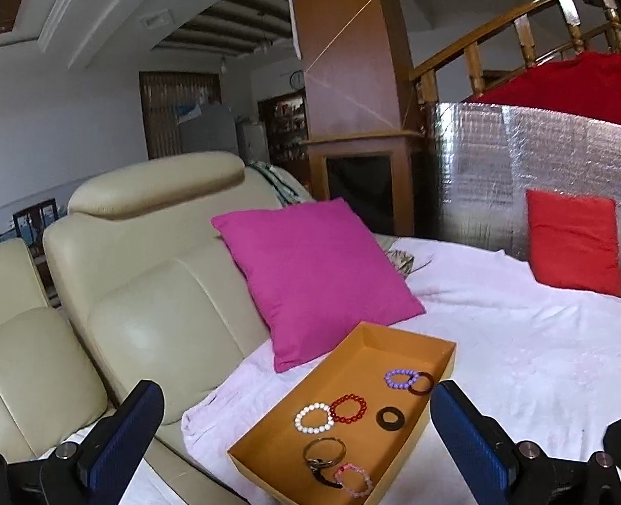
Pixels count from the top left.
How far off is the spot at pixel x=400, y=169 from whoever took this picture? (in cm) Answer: 108.4 cm
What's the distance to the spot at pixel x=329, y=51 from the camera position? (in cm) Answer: 105.9 cm
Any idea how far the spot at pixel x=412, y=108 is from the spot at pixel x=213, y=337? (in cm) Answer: 112.5 cm
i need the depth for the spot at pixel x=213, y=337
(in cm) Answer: 58.7 cm
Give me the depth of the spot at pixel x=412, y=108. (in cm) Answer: 114.7 cm
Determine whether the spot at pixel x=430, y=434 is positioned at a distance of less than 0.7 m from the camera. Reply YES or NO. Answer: YES
